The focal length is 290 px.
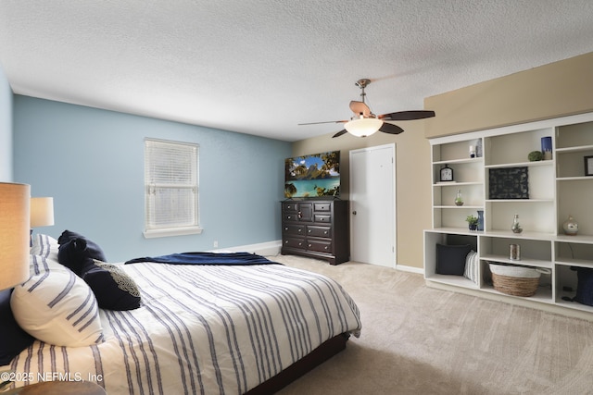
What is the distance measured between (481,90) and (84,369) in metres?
4.14

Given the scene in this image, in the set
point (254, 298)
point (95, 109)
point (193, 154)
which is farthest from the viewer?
point (193, 154)

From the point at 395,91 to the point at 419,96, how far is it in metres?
0.44

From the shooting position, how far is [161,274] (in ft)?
7.75

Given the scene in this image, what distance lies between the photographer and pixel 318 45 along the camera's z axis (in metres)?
2.43

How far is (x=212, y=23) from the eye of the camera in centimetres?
212

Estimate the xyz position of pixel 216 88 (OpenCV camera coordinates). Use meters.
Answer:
(-0.93, -1.27, 3.32)

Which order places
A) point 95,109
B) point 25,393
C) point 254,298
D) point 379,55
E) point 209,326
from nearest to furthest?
point 25,393 → point 209,326 → point 254,298 → point 379,55 → point 95,109

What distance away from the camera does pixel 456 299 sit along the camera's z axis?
3307mm

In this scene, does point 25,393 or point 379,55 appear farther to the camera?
point 379,55

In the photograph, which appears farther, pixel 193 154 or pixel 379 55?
pixel 193 154

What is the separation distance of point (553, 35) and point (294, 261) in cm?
445

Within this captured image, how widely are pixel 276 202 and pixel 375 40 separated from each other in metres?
4.22

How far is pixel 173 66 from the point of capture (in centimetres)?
276

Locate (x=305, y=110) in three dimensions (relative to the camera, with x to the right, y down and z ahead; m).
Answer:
(0.13, -1.28, 4.18)

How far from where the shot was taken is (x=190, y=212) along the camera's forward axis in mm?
4879

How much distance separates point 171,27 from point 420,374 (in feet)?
10.1

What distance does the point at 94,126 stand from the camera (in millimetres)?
3896

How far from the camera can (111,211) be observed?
13.2ft

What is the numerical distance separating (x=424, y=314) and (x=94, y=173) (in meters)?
4.44

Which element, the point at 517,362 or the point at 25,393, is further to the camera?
the point at 517,362

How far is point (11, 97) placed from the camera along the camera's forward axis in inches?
126

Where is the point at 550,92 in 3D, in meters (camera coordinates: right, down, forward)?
(2.53, -1.05, 2.84)
